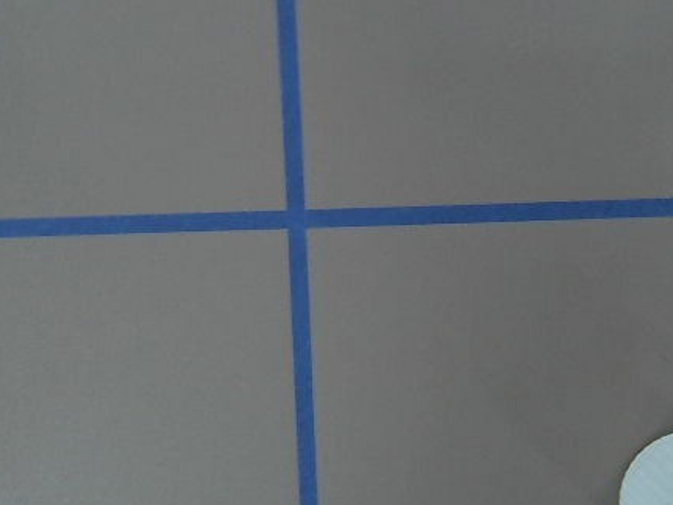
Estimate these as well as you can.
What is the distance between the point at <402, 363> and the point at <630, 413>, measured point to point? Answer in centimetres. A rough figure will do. ~13 cm
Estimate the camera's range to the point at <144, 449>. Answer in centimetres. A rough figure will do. ~39 cm
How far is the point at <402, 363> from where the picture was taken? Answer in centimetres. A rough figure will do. ~39 cm
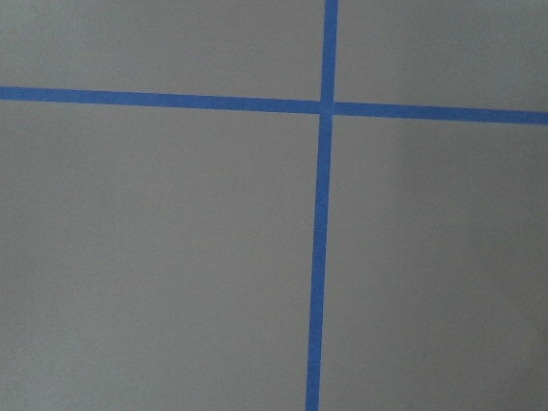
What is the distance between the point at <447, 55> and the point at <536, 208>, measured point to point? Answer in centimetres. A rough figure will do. ~13 cm
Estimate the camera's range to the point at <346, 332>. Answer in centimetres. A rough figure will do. ~33 cm
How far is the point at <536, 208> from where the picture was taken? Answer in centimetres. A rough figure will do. ~34 cm
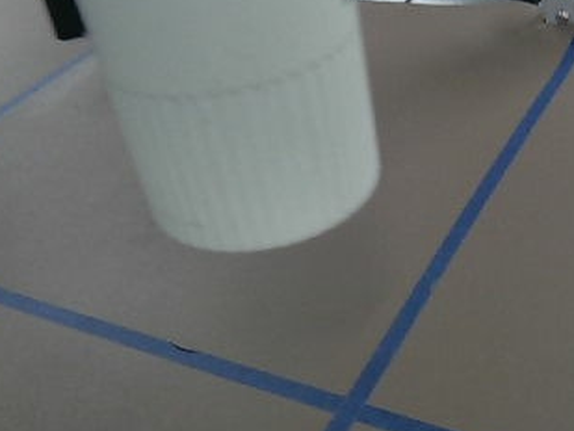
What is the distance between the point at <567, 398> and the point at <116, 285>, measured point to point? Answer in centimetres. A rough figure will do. ~25 cm
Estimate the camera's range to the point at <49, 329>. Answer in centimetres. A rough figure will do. ~46 cm
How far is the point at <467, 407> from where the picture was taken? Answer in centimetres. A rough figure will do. ~36 cm
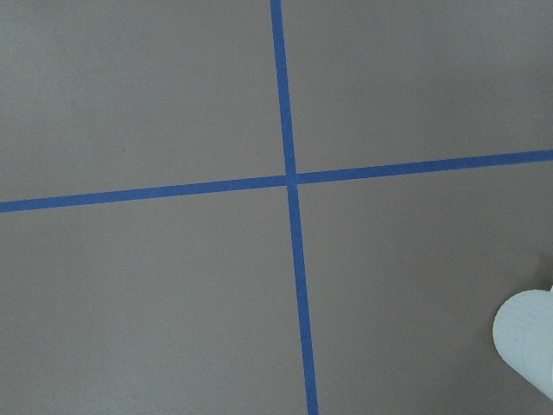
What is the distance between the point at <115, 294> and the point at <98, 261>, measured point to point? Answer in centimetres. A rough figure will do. ~4 cm
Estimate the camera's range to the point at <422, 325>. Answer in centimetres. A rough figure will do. ~37 cm
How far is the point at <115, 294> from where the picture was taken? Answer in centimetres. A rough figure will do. ~39 cm
